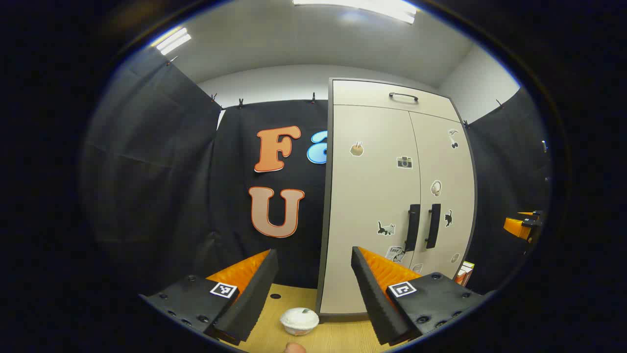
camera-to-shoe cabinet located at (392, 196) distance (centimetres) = 38
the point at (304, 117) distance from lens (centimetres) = 97
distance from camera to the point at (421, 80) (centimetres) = 150
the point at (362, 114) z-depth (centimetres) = 43
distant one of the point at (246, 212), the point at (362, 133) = point at (246, 212)
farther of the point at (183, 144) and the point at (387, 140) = point at (183, 144)
